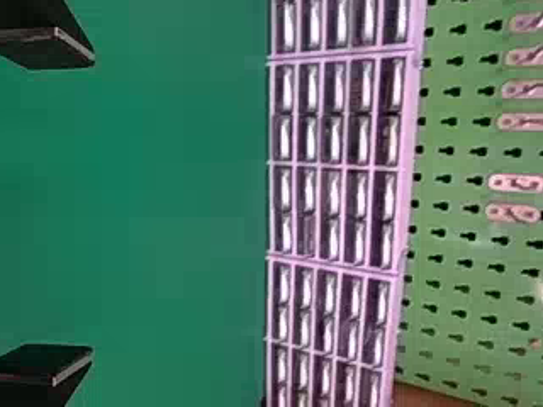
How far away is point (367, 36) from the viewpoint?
0.52 meters

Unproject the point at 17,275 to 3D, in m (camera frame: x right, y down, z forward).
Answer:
(-0.194, 0.055, 0.279)

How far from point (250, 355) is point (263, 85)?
460mm

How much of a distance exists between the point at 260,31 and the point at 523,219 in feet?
1.74

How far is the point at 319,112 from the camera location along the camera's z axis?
0.57 m

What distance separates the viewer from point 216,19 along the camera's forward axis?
0.47 m

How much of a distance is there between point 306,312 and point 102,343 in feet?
1.20

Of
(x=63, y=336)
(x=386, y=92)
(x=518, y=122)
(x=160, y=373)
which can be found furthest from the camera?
(x=518, y=122)

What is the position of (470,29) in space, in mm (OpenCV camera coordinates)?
(325, -284, 593)

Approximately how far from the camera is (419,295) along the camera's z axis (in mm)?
703

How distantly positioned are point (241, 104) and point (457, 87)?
0.37 metres

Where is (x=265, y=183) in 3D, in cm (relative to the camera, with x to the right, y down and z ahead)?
(-1.0, -3.4, 63.5)

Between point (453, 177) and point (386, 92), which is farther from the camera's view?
point (453, 177)

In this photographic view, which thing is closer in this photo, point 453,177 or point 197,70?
point 197,70

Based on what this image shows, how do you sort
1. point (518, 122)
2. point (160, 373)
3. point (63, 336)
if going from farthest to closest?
point (518, 122) → point (160, 373) → point (63, 336)

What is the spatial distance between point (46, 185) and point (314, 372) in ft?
1.77

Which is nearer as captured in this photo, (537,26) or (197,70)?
(197,70)

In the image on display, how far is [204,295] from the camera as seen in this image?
501 millimetres

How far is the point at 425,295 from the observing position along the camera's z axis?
69.8 cm

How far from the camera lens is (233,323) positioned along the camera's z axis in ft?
1.89

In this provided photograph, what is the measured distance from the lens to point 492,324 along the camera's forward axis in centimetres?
65.1

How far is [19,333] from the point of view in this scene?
282mm

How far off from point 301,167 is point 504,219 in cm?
35.8
